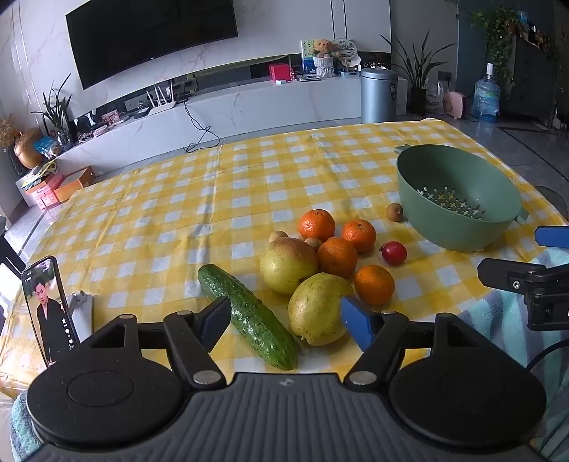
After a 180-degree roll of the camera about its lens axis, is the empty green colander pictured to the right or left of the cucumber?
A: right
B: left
B
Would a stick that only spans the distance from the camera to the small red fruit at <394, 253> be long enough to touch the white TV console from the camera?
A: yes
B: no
B
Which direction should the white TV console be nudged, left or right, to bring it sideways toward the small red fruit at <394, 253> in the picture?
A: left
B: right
B
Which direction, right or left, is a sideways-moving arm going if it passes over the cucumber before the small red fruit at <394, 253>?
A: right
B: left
A
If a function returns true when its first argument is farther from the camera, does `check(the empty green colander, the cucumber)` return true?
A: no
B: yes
B
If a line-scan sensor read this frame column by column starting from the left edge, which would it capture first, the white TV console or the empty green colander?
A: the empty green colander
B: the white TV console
B
